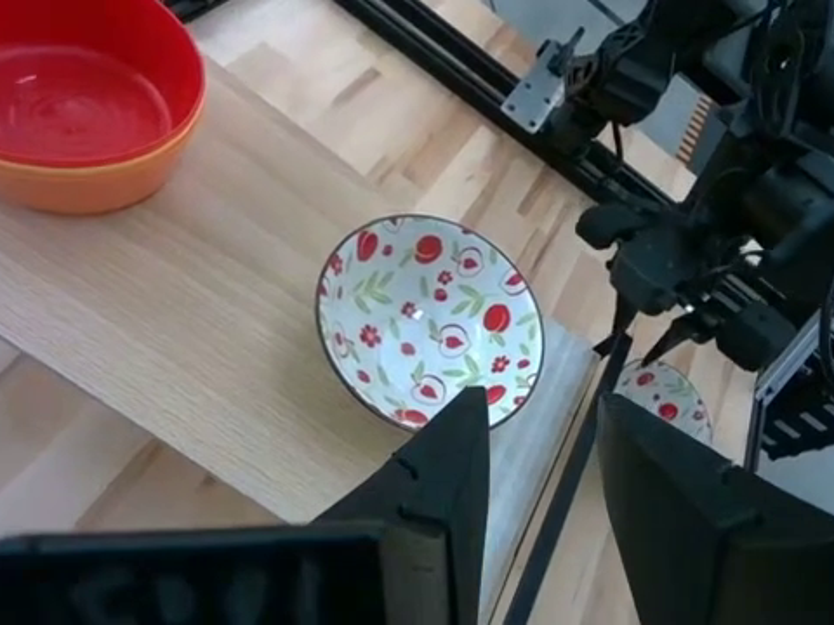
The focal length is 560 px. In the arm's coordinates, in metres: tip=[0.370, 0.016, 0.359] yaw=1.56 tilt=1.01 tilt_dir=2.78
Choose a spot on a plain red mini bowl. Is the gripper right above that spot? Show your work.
Plain red mini bowl: at (72, 75)
Spot straight below the gripper: (315, 567)
Gap right in the picture: about -0.171 m
Gap up in the picture: about 0.220 m
Picture right, in the arm's axes = (cos(yaw), sin(yaw)) = (cos(1.56), sin(1.56)) = (0.011, 1.000)
Picture up, in the arm's axes = (-sin(yaw), cos(yaw)) = (-1.000, 0.011)
Move = gap right * picture right + gap up * picture up = -0.171 * (0.011, 1.000) + 0.220 * (-1.000, 0.011) = (-0.222, -0.169) m
New position = tip + move = (0.370, 0.016) + (-0.222, -0.169) = (0.148, -0.153) m
Length of the move = sqrt((-0.222)^2 + (-0.169)^2) = 0.279 m
Lined up (within 0.02 m)? 0.279 >= 0.02, so no
